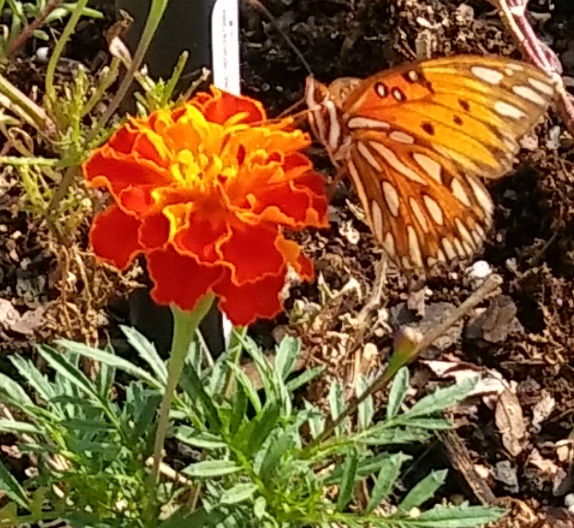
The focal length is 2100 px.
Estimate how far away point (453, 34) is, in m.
0.672
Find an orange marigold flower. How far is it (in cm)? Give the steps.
Pixel: (208, 203)
Endpoints: (95, 152), (311, 264)
Span in the image = √((311 - 95)² + (264 - 152)²) = 243 px
Real span ≈ 4.5 cm
Distance = focal length · real span / span in the image = 2100 · 4.5 / 243 = 38.9 cm
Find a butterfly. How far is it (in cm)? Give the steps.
Pixel: (429, 146)
Endpoints: (360, 202), (531, 65)
Span in the image = √((531 - 360)² + (202 - 65)²) = 219 px
Real span ≈ 4.8 cm
Distance = focal length · real span / span in the image = 2100 · 4.8 / 219 = 46.0 cm
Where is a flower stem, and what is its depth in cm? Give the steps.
Pixel: (176, 368)
Endpoints: (153, 481), (205, 296)
Span in the image = √((205 - 153)² + (481 - 296)²) = 192 px
Real span ≈ 3.6 cm
Distance = focal length · real span / span in the image = 2100 · 3.6 / 192 = 39.4 cm
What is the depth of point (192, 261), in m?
0.378
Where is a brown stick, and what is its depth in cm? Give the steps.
Pixel: (413, 354)
Endpoints: (311, 445), (498, 276)
Span in the image = √((498 - 311)² + (445 - 276)²) = 252 px
Real span ≈ 4.8 cm
Distance = focal length · real span / span in the image = 2100 · 4.8 / 252 = 40.0 cm
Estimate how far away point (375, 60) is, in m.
0.668
